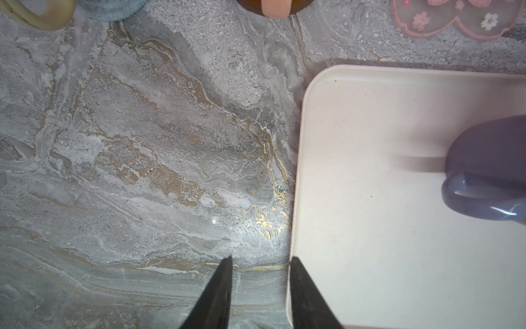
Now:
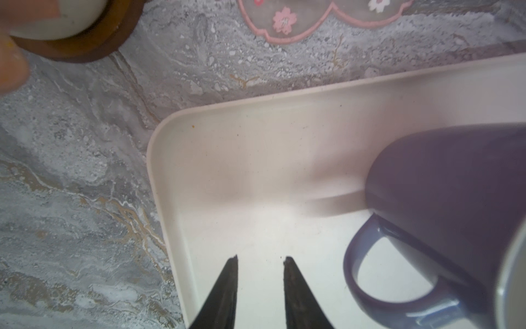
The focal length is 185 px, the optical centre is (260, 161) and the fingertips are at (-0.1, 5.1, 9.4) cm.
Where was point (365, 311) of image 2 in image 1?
[462, 208]
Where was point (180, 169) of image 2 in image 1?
[316, 110]
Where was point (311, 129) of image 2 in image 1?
[419, 103]
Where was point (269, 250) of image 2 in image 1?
[364, 188]
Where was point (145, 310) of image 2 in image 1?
[252, 219]
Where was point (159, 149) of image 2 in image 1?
[311, 91]
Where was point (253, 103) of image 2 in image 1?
[386, 71]
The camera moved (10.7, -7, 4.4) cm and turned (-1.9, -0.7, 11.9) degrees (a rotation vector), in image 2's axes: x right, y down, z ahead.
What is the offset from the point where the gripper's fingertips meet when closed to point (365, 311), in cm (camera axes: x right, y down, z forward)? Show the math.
In image 1: (462, 208)
Lens distortion: small
Corrected for the turn = (462, 208) rotated by (1.9, 0.7, -11.9) degrees = (471, 159)
Parallax in y = 159 - 311 = -152 px
Pixels from centre = 159 - 161 = -2 px
Depth = (focal length * move down - pixels from centre * move ahead) / parallax = (185 * (-7) - (-2) * 4.4) / (-152) = (-1295 - (-8.8)) / (-152) = -1286.2 / (-152) = 8.5 cm
Right of the camera: about 4.8 cm
Down from the camera: about 6.4 cm
Offset = (right, down, depth) - fingertips = (4.8, 6.4, 8.5) - (-0.1, 5.1, 9.4) = (4.9, 1.3, -0.9) cm
If I closed now, would that point be between the fingertips? maybe
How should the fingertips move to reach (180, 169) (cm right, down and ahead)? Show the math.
In image 1: (316, 110)
Lens distortion: small
Corrected for the turn = (316, 110) rotated by (1.9, 0.7, -11.9) degrees = (307, 92)
Parallax in x = 307 - 180 = 127 px
Pixels from centre = 307 - 260 = 47 px
Depth = (focal length * move right - pixels from centre * move ahead) / parallax = (185 * 10.7 - 47 * 4.4) / 127 = (1979.5 - 206.8) / 127 = 1772.7 / 127 = 14.0 cm
Right of the camera = (x - centre x) * depth / focal length = (180 - 260) * 14.0 / 185 = -6.1 cm
Down from the camera = (y - centre y) * depth / focal length = (169 - 161) * 14.0 / 185 = 0.6 cm
Offset = (right, down, depth) - fingertips = (-6.1, 0.6, 14.0) - (-0.1, 5.1, 9.4) = (-6.0, -4.5, 4.6) cm
If I closed now, would that point be between the fingertips? no
